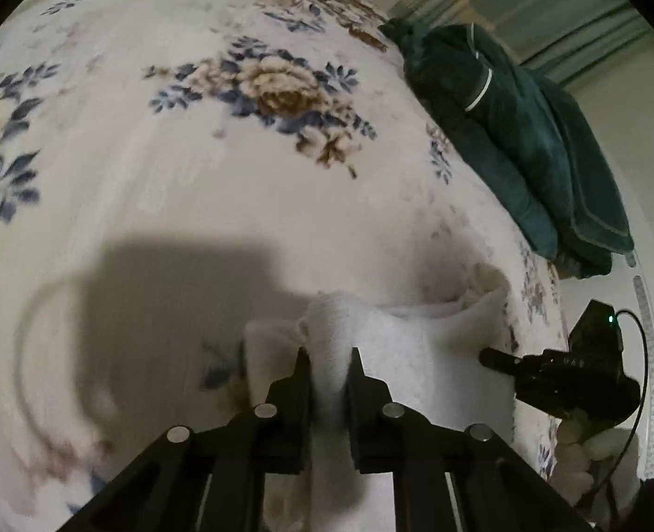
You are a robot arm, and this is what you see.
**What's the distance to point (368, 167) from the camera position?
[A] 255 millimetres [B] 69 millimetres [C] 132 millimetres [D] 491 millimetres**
[A] 255 millimetres

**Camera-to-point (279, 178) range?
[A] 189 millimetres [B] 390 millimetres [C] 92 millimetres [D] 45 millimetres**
[A] 189 millimetres

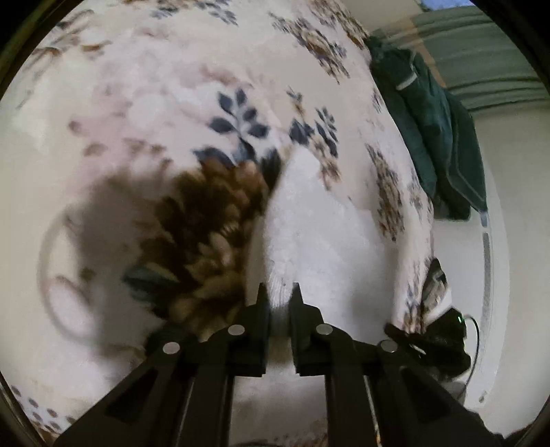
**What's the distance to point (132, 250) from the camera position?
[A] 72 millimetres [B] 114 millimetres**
[B] 114 millimetres

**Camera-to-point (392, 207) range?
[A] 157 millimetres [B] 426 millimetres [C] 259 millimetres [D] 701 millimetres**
[B] 426 millimetres

